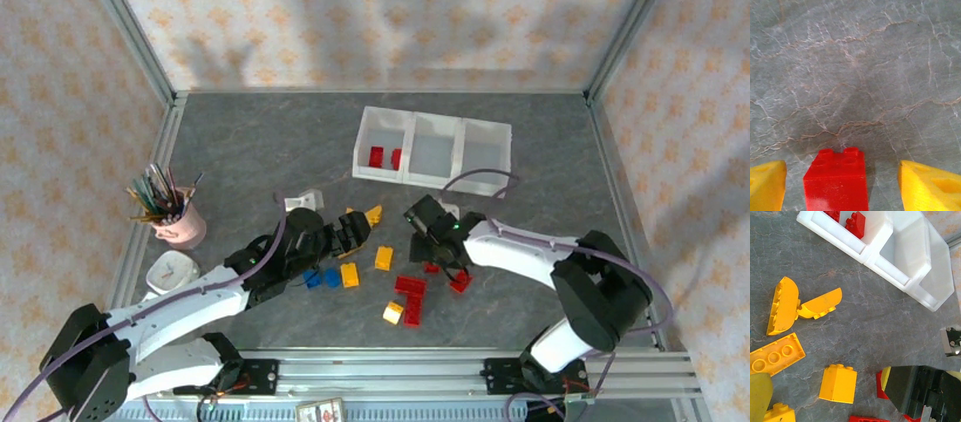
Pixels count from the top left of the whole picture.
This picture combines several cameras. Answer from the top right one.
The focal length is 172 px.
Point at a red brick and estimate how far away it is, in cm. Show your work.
Position in the image: (836, 182)
Edge pixels: (803, 182), (865, 178)
Size in pixels = sqrt((865 - 803)^2 + (182 - 178)^2) = 62 px
True size ≈ 3.2 cm
Depth = focal length * true size / size in pixels = 172 * 3.2 / 62 = 8.9 cm
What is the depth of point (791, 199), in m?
0.12
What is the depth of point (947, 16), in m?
0.10
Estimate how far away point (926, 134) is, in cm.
10.8
